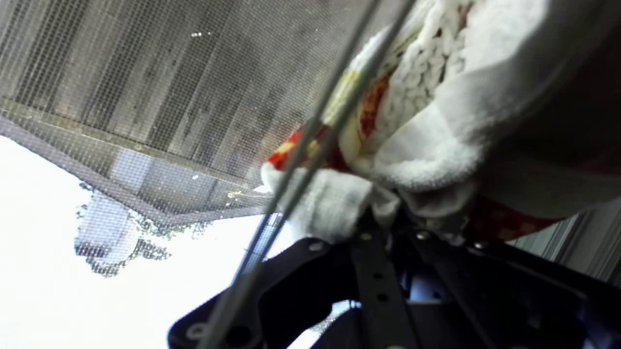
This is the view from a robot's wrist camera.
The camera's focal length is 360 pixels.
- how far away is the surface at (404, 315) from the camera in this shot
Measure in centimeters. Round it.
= 8
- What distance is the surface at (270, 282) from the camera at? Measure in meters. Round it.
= 0.10
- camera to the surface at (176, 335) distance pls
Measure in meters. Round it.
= 0.08
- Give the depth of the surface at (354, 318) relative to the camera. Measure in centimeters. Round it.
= 9
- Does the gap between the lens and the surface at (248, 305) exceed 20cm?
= No
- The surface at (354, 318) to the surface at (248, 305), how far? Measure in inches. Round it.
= 1
